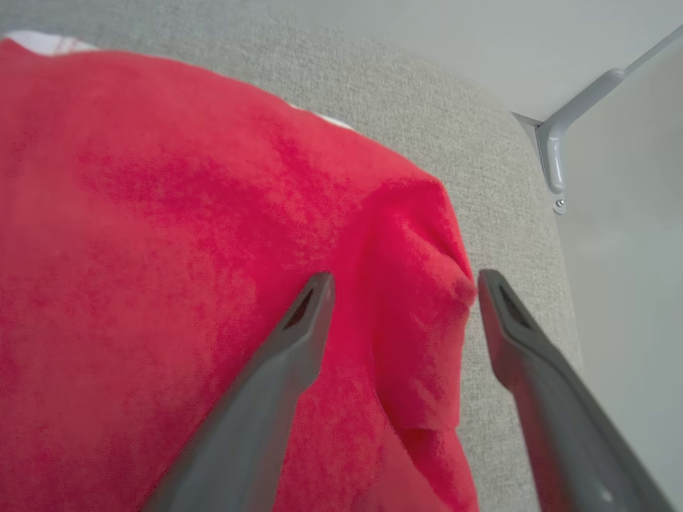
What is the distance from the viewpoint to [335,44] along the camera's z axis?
0.20 metres

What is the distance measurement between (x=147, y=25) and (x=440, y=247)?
0.15 meters

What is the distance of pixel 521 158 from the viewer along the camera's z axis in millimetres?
246

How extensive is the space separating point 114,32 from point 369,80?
0.12 m

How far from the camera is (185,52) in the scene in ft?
0.53

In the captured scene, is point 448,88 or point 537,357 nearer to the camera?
point 537,357

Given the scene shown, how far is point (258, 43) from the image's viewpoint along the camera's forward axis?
17.9 centimetres

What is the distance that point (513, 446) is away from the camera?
157mm

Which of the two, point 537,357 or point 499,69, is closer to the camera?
point 537,357

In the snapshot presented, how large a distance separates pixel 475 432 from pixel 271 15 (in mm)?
229

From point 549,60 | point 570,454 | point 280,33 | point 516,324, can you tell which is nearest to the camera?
point 570,454

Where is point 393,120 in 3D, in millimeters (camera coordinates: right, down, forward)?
(29, -75, 195)

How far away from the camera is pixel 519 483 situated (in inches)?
6.01

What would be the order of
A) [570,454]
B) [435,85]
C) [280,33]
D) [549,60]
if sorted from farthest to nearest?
1. [549,60]
2. [435,85]
3. [280,33]
4. [570,454]

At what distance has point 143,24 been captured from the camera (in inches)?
6.27

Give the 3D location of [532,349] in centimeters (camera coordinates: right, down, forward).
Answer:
(4.2, 2.1, 7.5)

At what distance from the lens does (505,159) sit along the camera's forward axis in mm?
234

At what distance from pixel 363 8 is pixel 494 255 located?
46.0cm

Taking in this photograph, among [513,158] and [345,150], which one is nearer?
[345,150]

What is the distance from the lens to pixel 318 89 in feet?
0.60

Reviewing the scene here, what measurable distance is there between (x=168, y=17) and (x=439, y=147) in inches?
5.69

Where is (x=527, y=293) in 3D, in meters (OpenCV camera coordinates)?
(0.105, 0.021, 0.192)

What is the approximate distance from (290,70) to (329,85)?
0.065 feet
